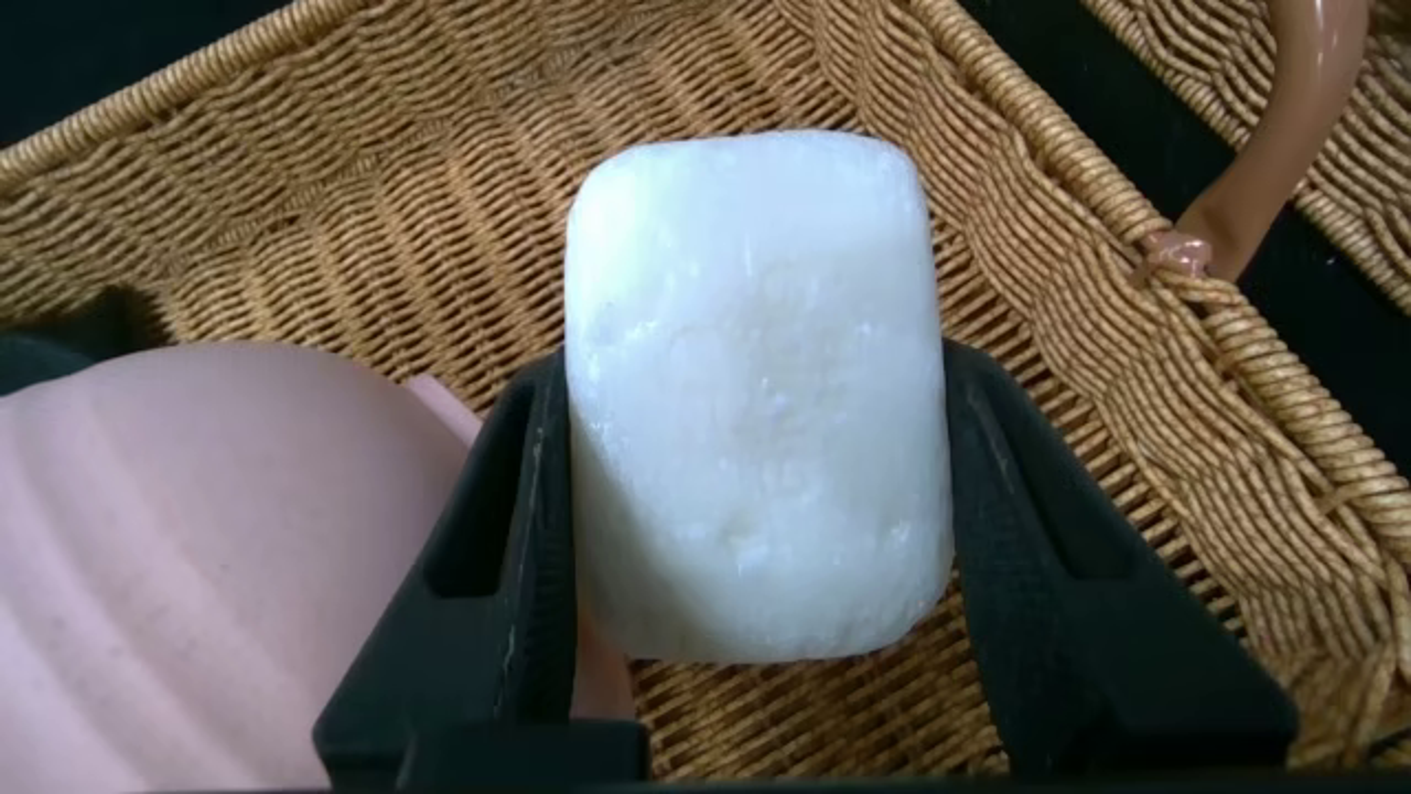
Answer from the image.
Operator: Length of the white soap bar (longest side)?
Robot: 88 millimeters
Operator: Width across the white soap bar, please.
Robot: 60 millimeters
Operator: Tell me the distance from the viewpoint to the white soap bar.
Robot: 111 millimeters
